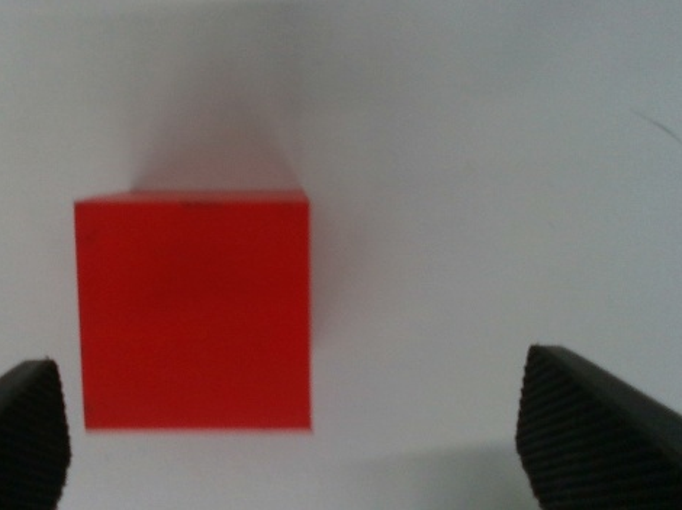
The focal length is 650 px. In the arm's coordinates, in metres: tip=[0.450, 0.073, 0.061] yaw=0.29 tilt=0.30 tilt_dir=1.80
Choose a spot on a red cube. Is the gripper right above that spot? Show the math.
Red cube: at (193, 255)
Where the gripper would land: (295, 402)
Error right in the image ≈ -0.020 m
Error up in the image ≈ 0.030 m
Image right, in the arm's axes = (cos(yaw), sin(yaw)) = (cos(0.29), sin(0.29)) = (0.958, 0.286)
Image up, in the arm's axes = (-sin(yaw), cos(yaw)) = (-0.286, 0.958)
Move = error right · image right + error up · image up = -0.020 · (0.958, 0.286) + 0.030 · (-0.286, 0.958) = (-0.028, 0.023) m
Goal = tip + move = (0.450, 0.073) + (-0.028, 0.023) = (0.422, 0.096) m
Distance to move = √((-0.028)² + 0.023²) = 0.036 m
Lined up (within 0.02 m)? 0.036 ≥ 0.02, so no
